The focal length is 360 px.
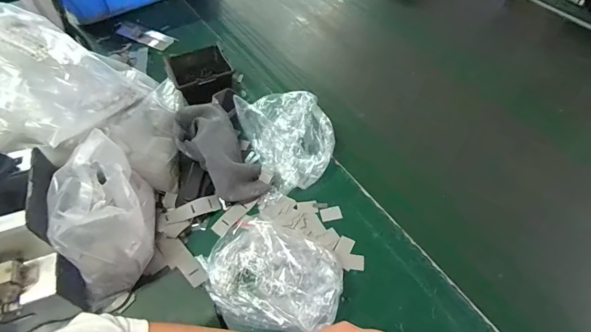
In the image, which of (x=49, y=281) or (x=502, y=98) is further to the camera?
(x=502, y=98)

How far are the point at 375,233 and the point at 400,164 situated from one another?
892 mm

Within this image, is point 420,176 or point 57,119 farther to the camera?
point 420,176

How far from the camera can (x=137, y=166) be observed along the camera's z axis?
21.03 inches

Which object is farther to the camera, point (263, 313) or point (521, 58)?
point (521, 58)

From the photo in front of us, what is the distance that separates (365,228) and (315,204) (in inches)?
3.41

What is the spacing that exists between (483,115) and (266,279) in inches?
41.88

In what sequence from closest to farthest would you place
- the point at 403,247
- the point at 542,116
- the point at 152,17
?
1. the point at 403,247
2. the point at 152,17
3. the point at 542,116

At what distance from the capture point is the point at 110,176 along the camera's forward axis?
460mm

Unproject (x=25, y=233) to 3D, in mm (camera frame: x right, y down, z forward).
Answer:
(-307, 77, 407)

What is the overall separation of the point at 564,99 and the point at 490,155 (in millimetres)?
267

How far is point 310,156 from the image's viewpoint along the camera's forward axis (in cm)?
58.7

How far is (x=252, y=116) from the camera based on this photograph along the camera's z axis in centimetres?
65.3

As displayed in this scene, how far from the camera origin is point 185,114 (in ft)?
1.957

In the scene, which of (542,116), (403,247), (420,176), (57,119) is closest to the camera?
(57,119)

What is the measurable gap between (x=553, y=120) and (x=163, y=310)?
120.2 cm

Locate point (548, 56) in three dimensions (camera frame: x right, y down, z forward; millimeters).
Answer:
(762, -330, 1080)

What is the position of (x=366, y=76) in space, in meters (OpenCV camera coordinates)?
(0.257, -0.323, 1.293)

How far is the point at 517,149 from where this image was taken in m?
1.190

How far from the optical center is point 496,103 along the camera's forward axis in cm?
120.6

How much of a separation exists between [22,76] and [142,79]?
0.226m

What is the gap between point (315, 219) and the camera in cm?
56.6

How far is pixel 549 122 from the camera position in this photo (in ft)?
3.648
